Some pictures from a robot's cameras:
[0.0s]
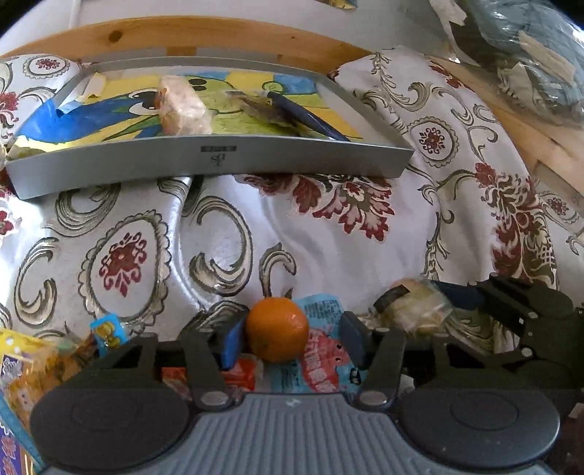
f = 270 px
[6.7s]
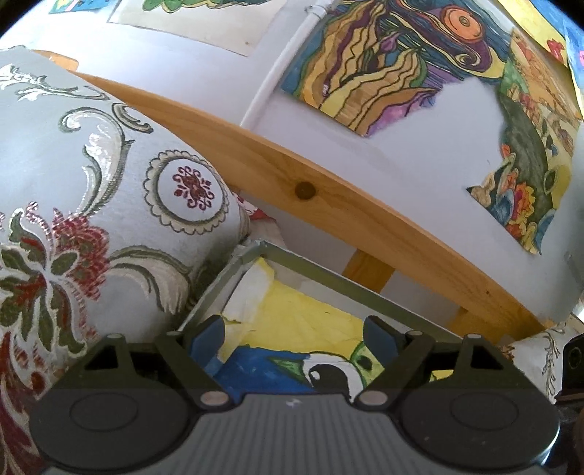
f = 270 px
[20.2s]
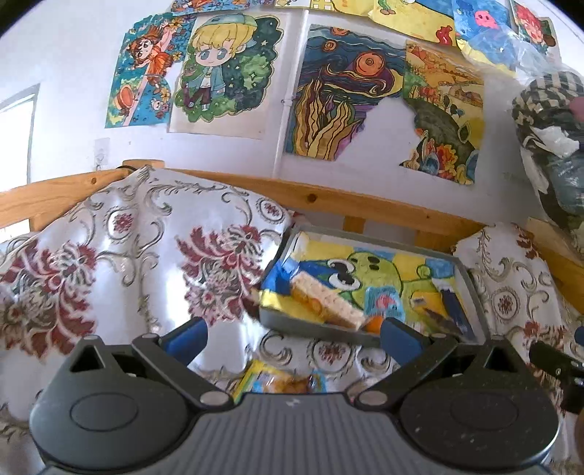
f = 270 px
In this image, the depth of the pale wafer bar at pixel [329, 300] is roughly 37 centimeters.
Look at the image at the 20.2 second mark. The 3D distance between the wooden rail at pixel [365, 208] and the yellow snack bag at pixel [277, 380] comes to 44 centimeters.
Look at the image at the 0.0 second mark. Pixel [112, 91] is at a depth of 24 centimeters.
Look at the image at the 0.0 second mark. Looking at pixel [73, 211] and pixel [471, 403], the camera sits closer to pixel [471, 403].
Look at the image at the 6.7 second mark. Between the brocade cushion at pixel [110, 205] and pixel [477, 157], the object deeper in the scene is pixel [477, 157].
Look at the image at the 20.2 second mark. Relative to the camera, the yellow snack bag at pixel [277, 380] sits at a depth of 28 centimeters.
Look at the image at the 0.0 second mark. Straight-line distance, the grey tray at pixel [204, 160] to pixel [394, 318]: 17 centimeters.
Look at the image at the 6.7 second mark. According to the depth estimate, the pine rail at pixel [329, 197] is 26 centimeters from the camera.
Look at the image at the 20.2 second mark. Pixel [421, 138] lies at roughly 61 centimeters from the camera.
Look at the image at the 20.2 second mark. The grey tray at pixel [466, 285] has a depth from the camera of 45 centimeters.
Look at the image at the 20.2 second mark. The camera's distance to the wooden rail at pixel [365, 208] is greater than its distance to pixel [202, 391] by 54 centimeters.
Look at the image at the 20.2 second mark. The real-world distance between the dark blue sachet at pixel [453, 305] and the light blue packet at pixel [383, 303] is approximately 14 centimeters.
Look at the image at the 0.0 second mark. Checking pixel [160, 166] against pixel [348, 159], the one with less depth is pixel [160, 166].
